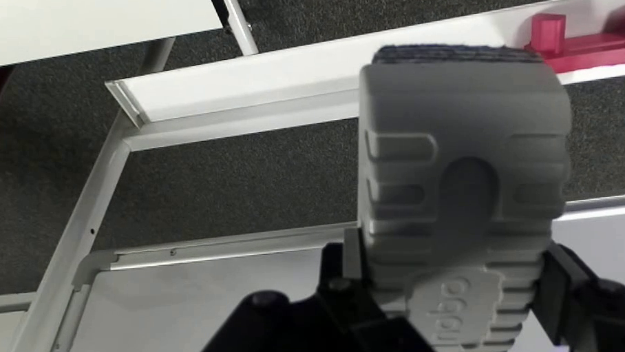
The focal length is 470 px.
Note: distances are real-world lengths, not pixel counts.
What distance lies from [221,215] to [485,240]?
1885mm

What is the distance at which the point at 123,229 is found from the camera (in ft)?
6.820

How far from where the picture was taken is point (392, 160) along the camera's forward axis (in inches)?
4.99

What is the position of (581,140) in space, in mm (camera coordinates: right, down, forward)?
(910, -122, 1530)

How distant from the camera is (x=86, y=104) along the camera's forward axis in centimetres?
156.7

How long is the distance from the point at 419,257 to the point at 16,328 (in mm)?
2850

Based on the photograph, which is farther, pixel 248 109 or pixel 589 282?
pixel 248 109

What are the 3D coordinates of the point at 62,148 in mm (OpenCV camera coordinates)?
(-861, -92, 1722)

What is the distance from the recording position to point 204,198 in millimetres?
1887

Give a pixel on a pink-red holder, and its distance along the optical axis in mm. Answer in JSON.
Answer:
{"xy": [608, 48], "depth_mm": 465}

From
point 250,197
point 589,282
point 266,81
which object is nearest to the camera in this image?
point 589,282

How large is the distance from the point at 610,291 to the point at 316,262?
33.3cm

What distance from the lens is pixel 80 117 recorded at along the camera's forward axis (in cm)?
160.9

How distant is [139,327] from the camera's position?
0.436 m

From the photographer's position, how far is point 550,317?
0.139m

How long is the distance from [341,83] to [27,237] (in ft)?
6.811

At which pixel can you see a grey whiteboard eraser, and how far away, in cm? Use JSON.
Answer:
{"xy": [466, 107], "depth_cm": 12.2}

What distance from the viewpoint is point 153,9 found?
45.0 cm

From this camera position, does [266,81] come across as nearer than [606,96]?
Yes
